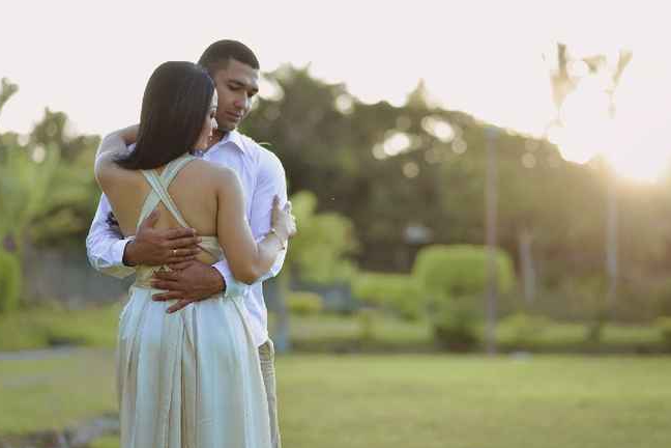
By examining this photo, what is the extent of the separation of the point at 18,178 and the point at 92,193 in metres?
6.28

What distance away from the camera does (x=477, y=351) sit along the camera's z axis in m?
33.7

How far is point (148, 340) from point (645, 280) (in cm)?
3485

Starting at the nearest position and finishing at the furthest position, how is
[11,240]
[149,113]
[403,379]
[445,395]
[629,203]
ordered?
1. [149,113]
2. [445,395]
3. [403,379]
4. [11,240]
5. [629,203]

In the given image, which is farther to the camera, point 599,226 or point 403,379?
point 599,226

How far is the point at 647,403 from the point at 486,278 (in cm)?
2371

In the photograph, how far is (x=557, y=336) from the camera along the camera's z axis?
3289 cm

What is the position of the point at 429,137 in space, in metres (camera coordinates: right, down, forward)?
(4.41, -4.07, 56.39)

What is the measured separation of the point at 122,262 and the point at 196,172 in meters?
0.39

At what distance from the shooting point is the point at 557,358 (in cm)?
2874

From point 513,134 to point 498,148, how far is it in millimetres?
903

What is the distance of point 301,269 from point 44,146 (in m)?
8.53

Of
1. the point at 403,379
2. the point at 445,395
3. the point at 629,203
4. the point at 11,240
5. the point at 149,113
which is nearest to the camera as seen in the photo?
the point at 149,113

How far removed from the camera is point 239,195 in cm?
338

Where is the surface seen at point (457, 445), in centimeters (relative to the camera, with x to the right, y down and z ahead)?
(101, 183, 990)

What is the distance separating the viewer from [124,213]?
3.56 m

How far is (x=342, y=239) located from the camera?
32.1 metres

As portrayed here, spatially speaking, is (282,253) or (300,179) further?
(300,179)

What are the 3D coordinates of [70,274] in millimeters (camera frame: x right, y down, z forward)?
(-7629, 1448, 34574)

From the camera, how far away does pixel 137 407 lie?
346 cm

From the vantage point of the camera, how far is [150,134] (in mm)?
3361

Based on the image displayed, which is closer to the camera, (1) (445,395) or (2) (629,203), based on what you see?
(1) (445,395)

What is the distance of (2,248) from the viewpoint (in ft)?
101
